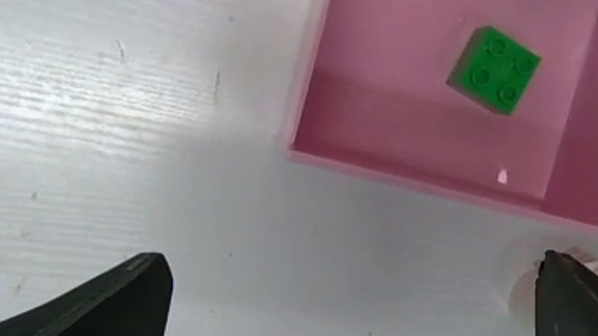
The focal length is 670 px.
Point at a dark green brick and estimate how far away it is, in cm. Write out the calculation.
Position in the image: (495, 68)
Edges: (462, 52), (526, 88)
Span in the image = √((526 − 462)² + (88 − 52)²) = 73 px
Actual span ≈ 3.5 cm
Depth = focal length × actual span / span in the image = 670 × 3.5 / 73 = 32.1 cm
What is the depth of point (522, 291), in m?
0.358
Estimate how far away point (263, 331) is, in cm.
33.8
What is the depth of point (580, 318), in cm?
11.3
